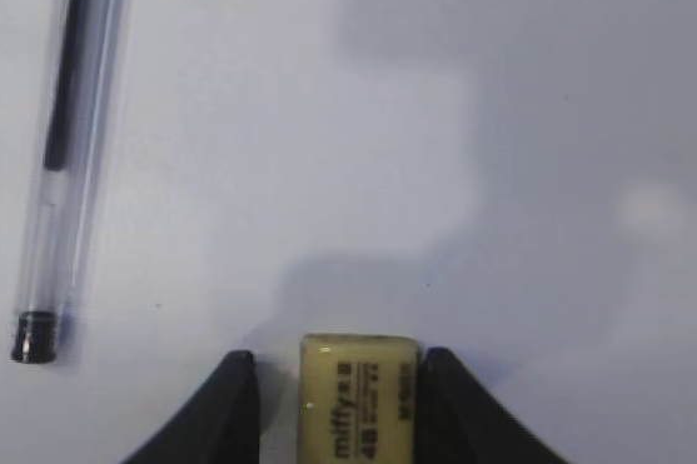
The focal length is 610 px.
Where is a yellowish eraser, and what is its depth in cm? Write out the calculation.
Location: (357, 428)
Opposite edges: (298, 425), (413, 429)
Span in pixels = √((413 − 298)² + (429 − 425)²) = 115 px
True span ≈ 2.1 cm
Depth = focal length × true span ÷ span in pixels = 610 × 2.1 ÷ 115 = 11.1 cm
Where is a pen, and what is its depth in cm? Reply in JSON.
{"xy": [69, 165], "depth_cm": 12.5}
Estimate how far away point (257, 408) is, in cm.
11.3
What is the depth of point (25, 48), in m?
0.124
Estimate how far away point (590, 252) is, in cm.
12.4
